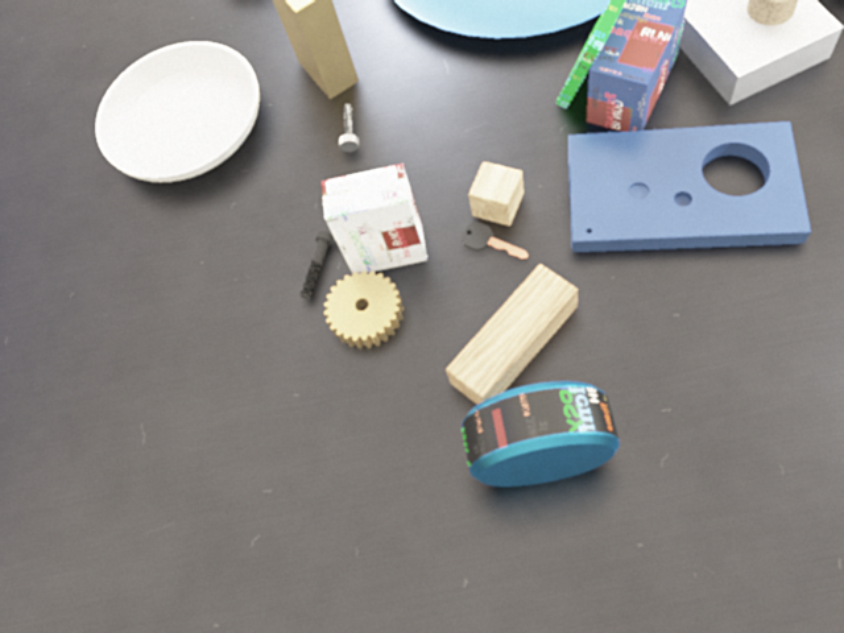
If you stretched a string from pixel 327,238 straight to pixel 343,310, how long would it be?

63 mm

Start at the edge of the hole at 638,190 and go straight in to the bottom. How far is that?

3 mm

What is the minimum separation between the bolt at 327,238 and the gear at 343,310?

15 mm

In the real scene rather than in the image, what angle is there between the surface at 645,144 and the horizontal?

0 deg

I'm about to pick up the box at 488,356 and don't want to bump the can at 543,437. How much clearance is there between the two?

17 mm

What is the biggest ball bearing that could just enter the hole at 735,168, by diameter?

44 mm

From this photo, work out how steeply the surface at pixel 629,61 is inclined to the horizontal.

0 deg

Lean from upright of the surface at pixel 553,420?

80 deg

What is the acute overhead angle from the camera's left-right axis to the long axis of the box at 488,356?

48 deg

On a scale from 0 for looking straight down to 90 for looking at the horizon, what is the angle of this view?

27 deg

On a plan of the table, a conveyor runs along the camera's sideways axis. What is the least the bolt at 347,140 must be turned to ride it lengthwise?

86 deg

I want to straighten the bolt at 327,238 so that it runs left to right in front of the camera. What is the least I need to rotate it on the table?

76 deg

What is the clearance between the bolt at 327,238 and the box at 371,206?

11 mm

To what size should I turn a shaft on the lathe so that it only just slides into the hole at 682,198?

12 mm

